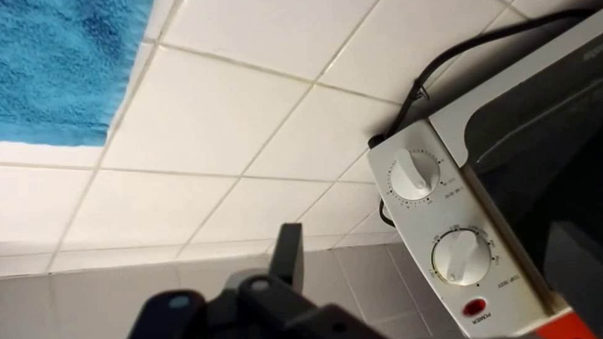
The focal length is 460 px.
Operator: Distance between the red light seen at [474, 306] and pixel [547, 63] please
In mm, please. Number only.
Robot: 190
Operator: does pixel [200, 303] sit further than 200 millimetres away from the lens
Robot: No
